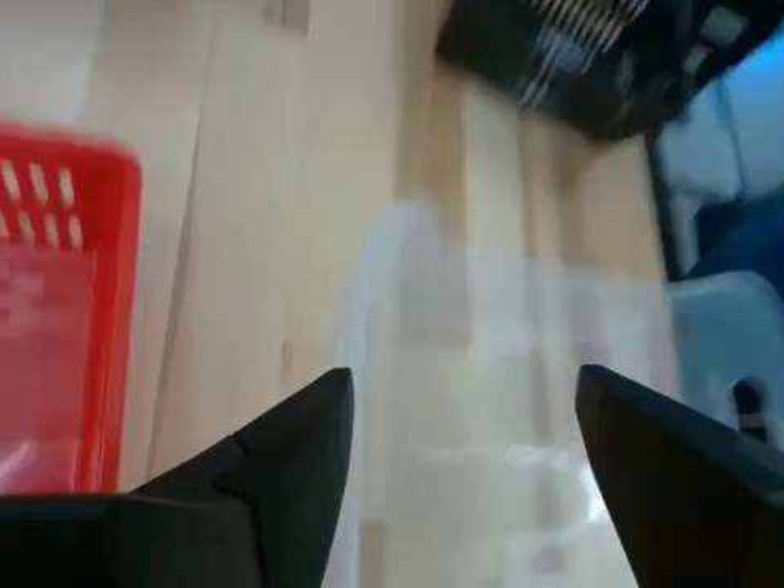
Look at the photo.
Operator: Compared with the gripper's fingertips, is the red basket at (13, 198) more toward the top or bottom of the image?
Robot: The red basket at (13, 198) is closer to the top edge than the gripper's fingertips.
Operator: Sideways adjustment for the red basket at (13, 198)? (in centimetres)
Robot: My estimate is 13.6 cm left.
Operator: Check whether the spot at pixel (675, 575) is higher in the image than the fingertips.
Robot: No.
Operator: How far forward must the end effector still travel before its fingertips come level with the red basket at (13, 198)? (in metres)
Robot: 0.068 m ahead.
